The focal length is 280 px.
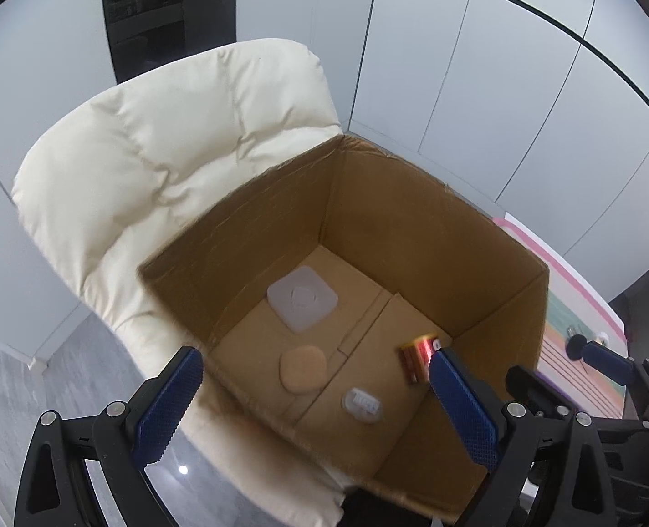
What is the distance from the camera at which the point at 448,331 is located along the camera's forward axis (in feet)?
1.359

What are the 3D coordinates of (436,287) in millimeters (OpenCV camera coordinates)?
(159, 33, 376)

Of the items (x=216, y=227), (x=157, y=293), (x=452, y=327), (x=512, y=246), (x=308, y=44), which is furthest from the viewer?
(x=308, y=44)

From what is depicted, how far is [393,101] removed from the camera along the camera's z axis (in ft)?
3.930

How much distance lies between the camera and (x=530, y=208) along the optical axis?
1.055m

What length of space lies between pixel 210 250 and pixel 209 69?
27.7 cm

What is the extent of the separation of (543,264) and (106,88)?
88.1 centimetres

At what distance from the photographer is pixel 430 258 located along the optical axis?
351mm

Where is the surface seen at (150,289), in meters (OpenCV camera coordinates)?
(-0.129, 0.018, 0.178)

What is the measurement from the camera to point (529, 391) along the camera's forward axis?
4.17 inches

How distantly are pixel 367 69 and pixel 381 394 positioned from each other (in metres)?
1.415

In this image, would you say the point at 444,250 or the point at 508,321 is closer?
the point at 508,321

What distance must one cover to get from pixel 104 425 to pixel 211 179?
0.389 meters

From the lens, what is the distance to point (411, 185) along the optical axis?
0.997 ft

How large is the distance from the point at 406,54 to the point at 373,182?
1.117 m

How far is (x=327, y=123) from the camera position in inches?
17.48

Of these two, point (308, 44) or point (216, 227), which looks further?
point (308, 44)

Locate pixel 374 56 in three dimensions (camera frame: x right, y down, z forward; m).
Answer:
(0.252, -1.007, 1.077)

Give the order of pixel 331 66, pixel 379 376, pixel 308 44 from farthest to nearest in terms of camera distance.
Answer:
pixel 331 66 → pixel 308 44 → pixel 379 376

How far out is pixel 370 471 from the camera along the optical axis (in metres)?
0.288

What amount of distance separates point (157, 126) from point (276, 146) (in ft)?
0.666

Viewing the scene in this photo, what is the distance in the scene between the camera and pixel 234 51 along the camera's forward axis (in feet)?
1.041

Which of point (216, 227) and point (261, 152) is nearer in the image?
point (216, 227)
